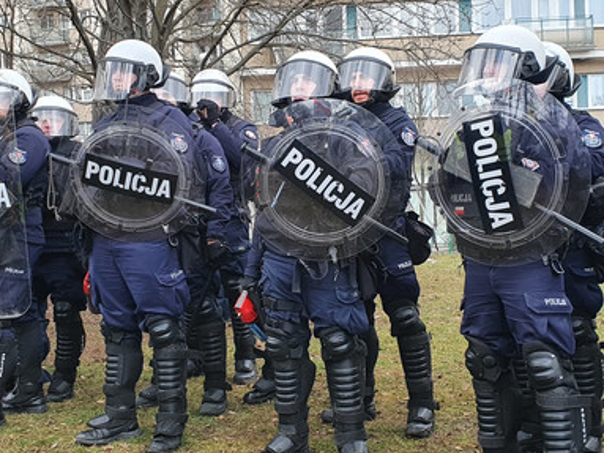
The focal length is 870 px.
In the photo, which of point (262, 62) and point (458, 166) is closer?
point (458, 166)

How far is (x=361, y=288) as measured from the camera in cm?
467

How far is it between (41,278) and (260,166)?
2.53 metres

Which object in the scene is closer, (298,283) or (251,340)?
(298,283)

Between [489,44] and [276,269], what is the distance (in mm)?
1609

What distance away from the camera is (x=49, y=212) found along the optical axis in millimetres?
6318

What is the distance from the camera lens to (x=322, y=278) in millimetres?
4580

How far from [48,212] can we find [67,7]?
17.9 ft

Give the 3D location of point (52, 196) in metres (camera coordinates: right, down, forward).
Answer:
(-1.63, -0.20, 5.72)

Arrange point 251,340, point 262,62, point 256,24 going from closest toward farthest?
point 251,340 → point 256,24 → point 262,62

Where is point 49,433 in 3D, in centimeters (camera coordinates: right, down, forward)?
(-161, 132, 561)

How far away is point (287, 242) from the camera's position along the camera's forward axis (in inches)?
178

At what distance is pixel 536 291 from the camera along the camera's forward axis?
3.81 metres

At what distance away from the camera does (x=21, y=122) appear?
5.97 meters

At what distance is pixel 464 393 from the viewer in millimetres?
6205

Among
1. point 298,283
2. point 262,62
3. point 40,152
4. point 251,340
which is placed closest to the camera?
point 298,283

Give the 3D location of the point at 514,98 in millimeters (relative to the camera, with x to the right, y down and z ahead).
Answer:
(943, -566, 3797)

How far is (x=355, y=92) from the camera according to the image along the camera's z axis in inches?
195

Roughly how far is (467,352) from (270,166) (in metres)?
1.37

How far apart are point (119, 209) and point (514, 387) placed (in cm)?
243

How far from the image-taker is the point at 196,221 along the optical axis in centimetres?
540

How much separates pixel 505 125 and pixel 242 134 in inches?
134
